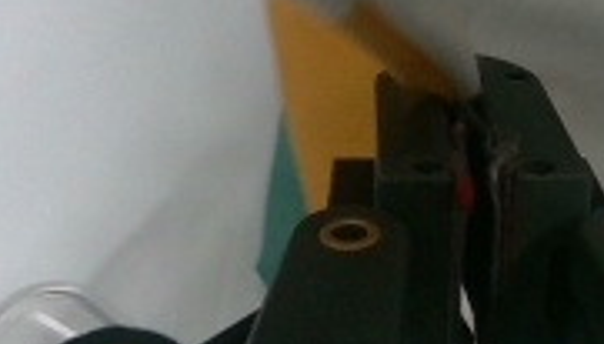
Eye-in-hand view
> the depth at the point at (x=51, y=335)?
0.206 meters
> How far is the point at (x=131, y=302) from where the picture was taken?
0.206 meters
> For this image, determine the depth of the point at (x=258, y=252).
0.205 meters
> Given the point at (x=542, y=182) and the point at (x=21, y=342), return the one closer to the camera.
the point at (x=542, y=182)
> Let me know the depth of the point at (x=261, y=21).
0.236 meters
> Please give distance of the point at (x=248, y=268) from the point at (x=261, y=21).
0.081 meters
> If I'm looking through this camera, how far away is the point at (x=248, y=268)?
0.204 meters
